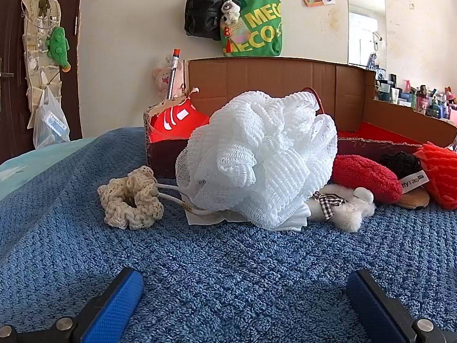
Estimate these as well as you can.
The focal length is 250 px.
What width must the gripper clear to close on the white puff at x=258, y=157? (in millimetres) About 99 mm, judging by the image.
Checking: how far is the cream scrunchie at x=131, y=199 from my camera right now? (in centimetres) The depth is 16.0 cm.
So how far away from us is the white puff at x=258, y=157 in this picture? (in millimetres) I'd say 126 mm.
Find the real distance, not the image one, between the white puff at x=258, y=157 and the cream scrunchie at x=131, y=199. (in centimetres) Estimated: 9.4 cm.
